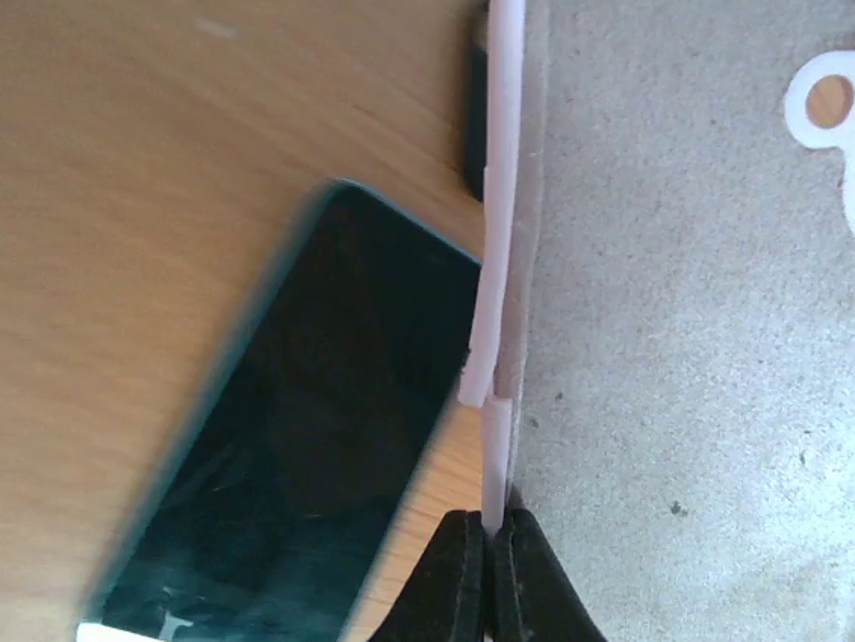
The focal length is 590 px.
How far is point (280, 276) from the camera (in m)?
0.174
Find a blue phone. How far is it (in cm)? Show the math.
Pixel: (230, 586)
Edge pixels: (195, 407), (400, 499)
Apparent span = sqrt((400 - 195)**2 + (499 - 407)**2) = 225 px
Real span ~ 7.0 cm
Depth = focal length * real span / apparent span = 590 * 7.0 / 225 = 18.4 cm
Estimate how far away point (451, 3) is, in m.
0.201
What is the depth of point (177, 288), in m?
0.161
